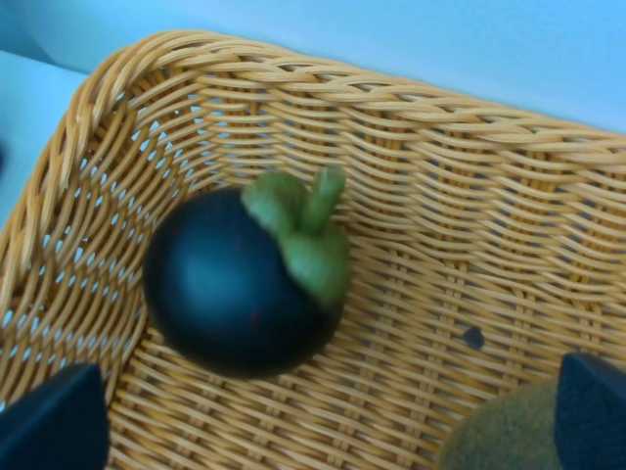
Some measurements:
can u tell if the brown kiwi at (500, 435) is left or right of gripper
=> Right!
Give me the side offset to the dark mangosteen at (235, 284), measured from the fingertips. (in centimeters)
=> Approximately 2.4 centimeters to the left.
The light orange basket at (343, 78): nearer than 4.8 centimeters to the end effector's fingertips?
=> no
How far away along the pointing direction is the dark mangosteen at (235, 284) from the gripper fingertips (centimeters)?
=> Approximately 5.1 centimeters.
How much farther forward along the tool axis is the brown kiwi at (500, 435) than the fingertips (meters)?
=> Looks like 0.022 meters.
